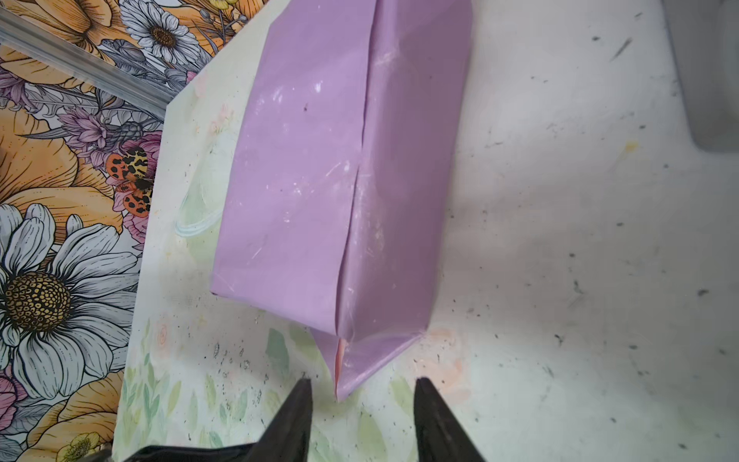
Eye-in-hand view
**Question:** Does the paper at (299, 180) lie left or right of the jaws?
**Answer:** Left

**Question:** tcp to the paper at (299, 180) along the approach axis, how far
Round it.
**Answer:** Around 0.08 metres

